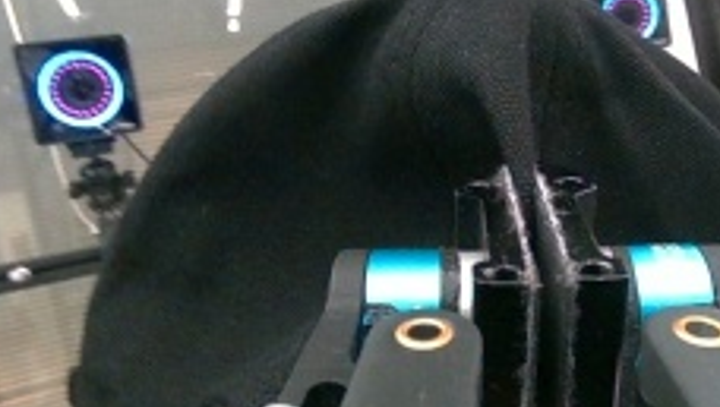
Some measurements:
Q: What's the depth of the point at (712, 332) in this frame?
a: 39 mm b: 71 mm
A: b
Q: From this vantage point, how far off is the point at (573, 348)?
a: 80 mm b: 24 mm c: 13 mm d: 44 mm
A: a
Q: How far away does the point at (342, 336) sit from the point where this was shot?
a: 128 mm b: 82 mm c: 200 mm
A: b
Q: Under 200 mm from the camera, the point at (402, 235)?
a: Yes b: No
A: a
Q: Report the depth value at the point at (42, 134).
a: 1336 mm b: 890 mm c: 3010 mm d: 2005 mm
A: b
